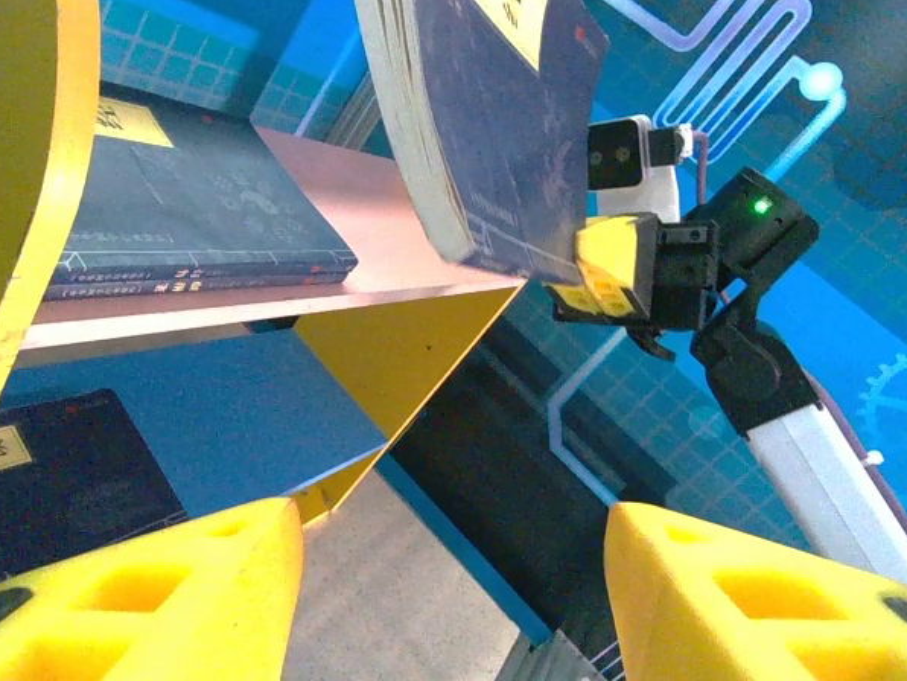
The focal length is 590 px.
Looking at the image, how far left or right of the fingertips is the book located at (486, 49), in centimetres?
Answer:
1.0 to the right
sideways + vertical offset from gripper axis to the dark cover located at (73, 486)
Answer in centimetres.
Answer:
26.4 to the left; 21.9 down
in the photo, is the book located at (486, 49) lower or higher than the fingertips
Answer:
higher
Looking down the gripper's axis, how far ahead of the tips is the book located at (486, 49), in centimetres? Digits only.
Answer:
15.9
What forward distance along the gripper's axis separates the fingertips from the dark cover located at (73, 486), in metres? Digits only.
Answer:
0.237
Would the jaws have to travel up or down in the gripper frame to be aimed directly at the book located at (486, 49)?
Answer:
up
